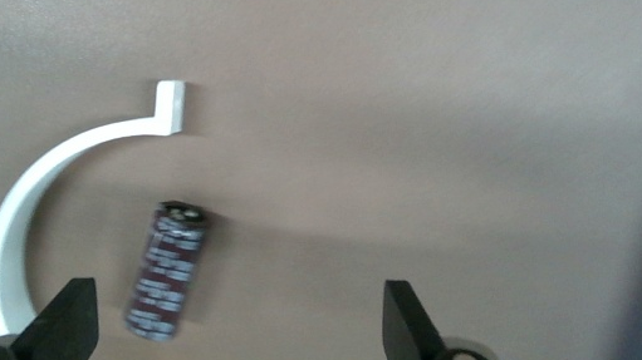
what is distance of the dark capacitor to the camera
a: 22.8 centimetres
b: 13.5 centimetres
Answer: a
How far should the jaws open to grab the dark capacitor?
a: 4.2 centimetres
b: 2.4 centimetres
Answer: b
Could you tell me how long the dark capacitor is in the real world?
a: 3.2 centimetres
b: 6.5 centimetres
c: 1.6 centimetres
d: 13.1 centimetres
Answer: b
